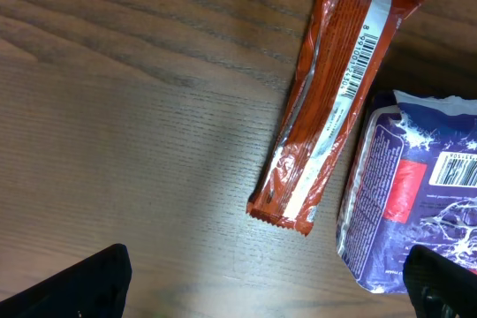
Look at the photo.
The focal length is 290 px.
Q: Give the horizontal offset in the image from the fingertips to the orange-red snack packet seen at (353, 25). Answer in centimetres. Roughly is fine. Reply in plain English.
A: Lining my fingers up with the orange-red snack packet seen at (353, 25) takes a sideways move of 4 centimetres right.
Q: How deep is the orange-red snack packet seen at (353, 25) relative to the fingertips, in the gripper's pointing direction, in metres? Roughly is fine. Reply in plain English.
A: The axial distance from the jaws to the orange-red snack packet seen at (353, 25) is 0.08 metres.
